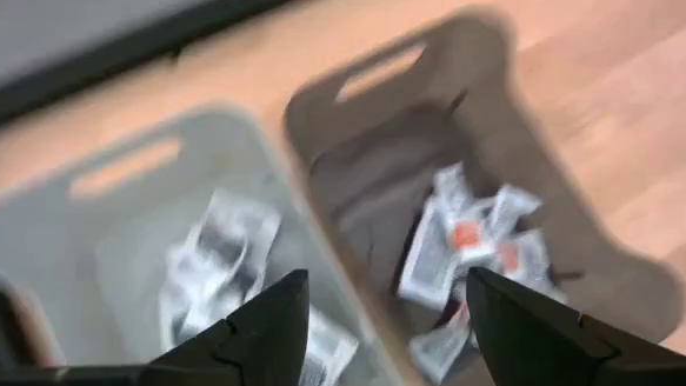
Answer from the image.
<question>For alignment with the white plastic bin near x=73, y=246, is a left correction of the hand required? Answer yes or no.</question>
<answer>yes</answer>
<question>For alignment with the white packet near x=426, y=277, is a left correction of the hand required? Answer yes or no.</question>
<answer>no</answer>
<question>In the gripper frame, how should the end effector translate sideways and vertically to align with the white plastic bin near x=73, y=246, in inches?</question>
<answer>left by 7.0, then down by 1.6</answer>
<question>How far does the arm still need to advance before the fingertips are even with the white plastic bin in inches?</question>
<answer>4.4</answer>
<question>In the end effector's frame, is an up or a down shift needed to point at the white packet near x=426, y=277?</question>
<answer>down</answer>
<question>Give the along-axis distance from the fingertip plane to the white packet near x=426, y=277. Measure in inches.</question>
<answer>4.5</answer>
